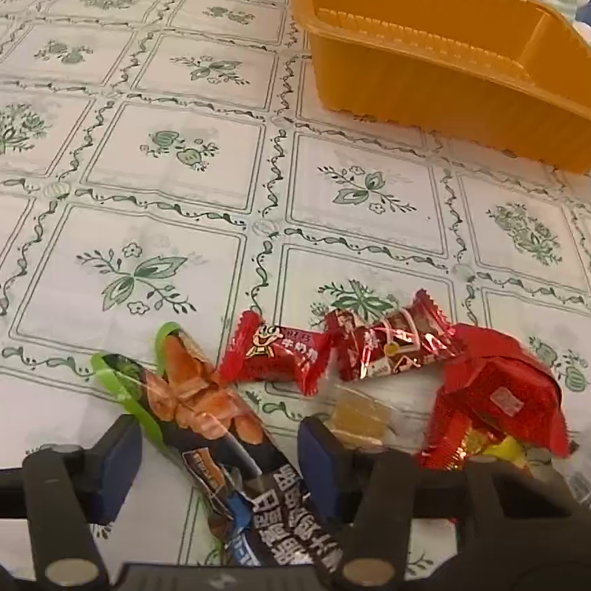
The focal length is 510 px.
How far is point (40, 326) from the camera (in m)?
0.190
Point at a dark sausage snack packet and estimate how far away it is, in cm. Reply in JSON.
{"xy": [187, 409], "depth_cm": 16.1}
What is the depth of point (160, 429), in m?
0.163
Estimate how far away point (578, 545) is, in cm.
5.6
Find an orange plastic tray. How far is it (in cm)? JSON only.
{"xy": [504, 81], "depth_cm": 22.2}
